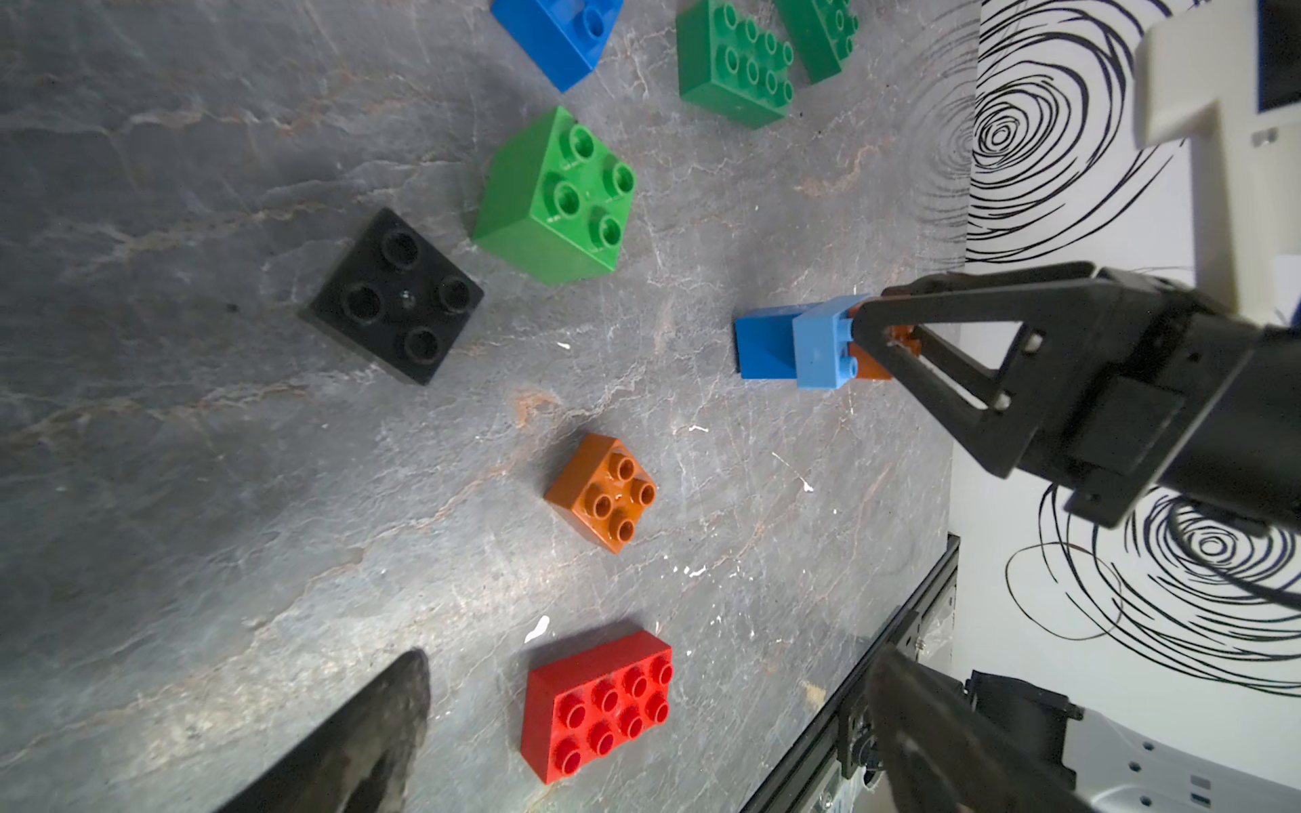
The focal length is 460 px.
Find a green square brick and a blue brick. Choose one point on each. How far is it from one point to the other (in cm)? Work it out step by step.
Green square brick: at (558, 196), depth ≈ 12.3 cm
Blue brick: at (558, 29), depth ≈ 14.4 cm
Gap across the image ≈ 5.9 cm
Depth gap = 14.4 − 12.3 = 2.1 cm
Total distance = √(gap across the image² + depth gap²) = √(5.9² + 2.1²) = 6.3 cm
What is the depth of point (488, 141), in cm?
15.0
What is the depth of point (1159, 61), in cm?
14.6
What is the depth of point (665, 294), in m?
0.214
